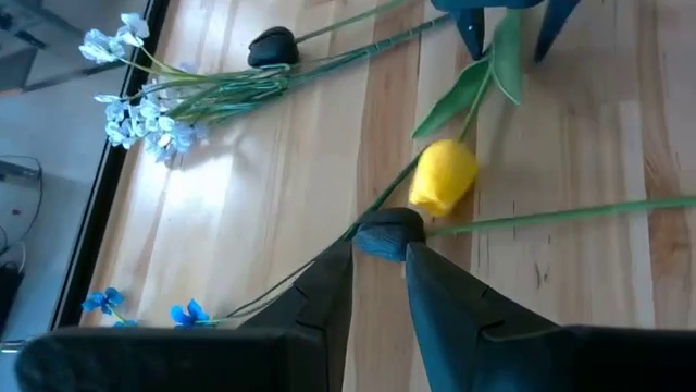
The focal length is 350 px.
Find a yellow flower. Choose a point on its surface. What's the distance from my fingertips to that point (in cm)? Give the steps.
Where the fingertips would meet: at (383, 261), depth ≈ 11.0 cm
Yellow flower: at (448, 168), depth ≈ 20.6 cm
Forward = object depth - fingertip depth = 20.6 - 11.0 = 9.6 cm
Right of the fingertips ≈ 4.7 cm
Down from the fingertips ≈ -3.7 cm
Total distance = √(forward² + right² + down²) = √(9.6² + 4.7² + (-3.7)²) = 11.3 cm
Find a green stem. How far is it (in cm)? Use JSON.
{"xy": [629, 207], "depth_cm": 18.8}
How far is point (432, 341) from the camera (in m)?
0.08
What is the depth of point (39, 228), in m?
2.31
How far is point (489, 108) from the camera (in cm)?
23.7
